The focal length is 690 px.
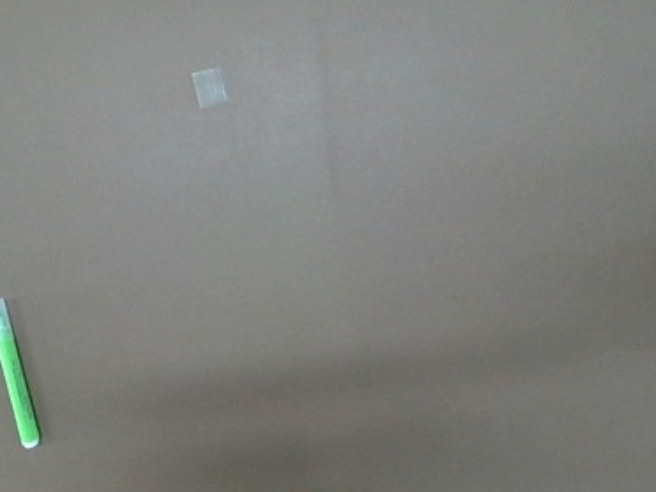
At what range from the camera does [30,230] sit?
1.846 ft

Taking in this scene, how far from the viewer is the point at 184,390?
57.7 cm

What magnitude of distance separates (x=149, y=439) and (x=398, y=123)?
342 mm

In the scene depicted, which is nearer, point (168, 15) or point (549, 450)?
point (168, 15)

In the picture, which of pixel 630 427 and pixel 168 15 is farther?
pixel 630 427

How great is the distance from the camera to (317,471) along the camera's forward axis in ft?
1.924

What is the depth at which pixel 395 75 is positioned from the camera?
571 millimetres

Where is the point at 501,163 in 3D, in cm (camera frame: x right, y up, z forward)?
(14.1, 6.7, 58.0)

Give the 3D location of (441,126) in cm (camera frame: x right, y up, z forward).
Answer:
(9.1, 9.8, 57.6)

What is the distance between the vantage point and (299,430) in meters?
0.584

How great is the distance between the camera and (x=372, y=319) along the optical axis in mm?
582

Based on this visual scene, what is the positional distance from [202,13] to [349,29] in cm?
12.1

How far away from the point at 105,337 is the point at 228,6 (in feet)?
0.971

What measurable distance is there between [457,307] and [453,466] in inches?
5.39

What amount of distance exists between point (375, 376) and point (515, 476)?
0.484 feet

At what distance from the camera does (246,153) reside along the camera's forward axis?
56.9cm

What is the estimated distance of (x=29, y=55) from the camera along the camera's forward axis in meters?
0.554

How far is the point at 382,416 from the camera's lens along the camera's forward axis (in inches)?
23.10

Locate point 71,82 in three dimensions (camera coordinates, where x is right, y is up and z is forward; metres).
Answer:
(-0.215, 0.137, 0.558)

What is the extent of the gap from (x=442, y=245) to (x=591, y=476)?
0.772 ft
